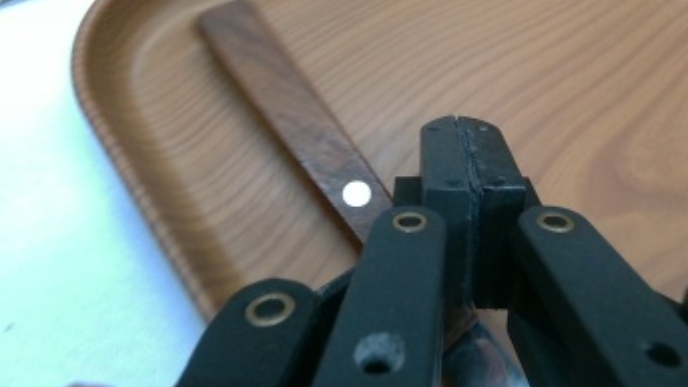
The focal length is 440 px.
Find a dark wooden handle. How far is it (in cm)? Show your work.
Position in the image: (289, 99)
Edge pixels: (276, 133), (322, 98)
Size in the image = sqrt((322 - 276)^2 + (133 - 98)^2) = 58 px
True size: about 1.5 cm
Depth = focal length * true size / size in the image = 440 * 1.5 / 58 = 11.4 cm
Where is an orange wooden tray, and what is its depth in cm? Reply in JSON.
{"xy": [610, 39], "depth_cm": 14.4}
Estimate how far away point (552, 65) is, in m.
0.14
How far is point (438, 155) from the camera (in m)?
0.09
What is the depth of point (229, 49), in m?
0.12
